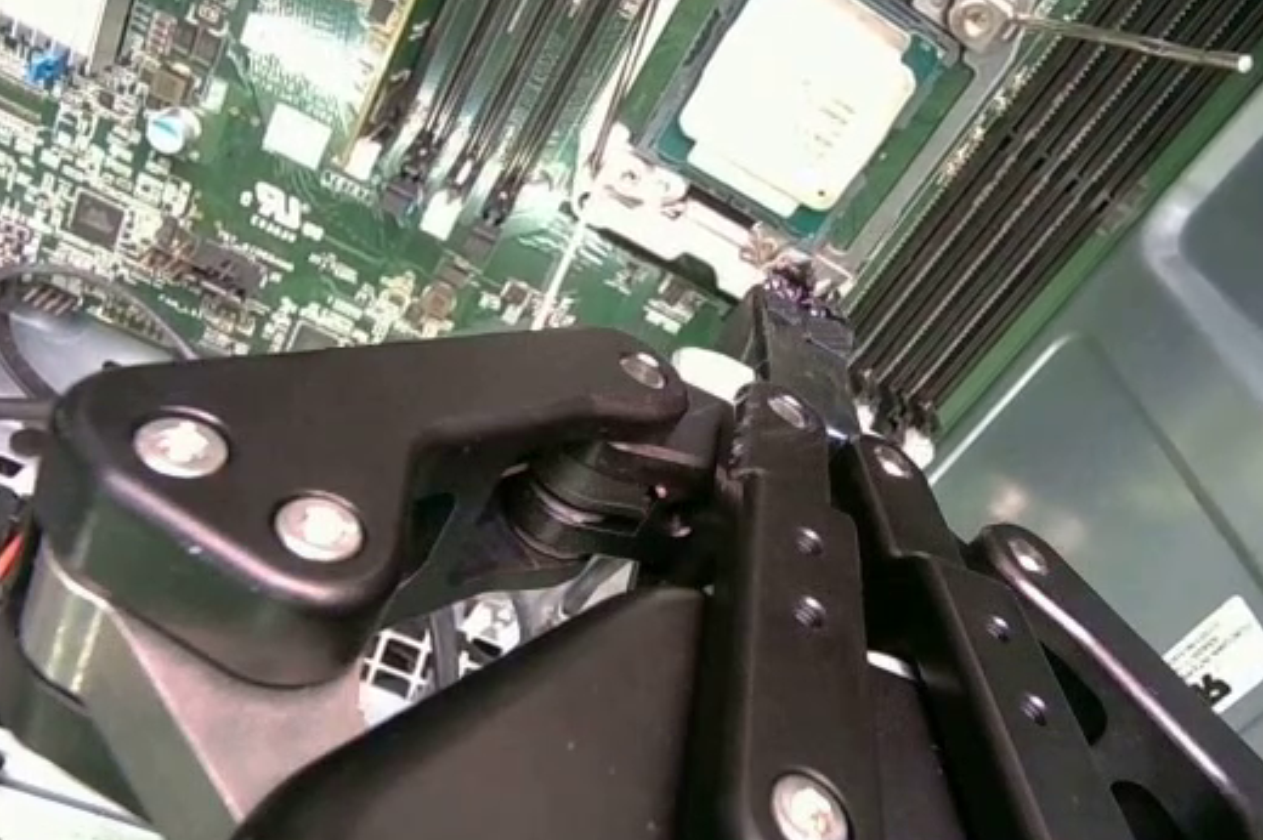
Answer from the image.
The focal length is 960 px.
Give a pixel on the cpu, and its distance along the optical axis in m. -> (802, 78), 0.212 meters
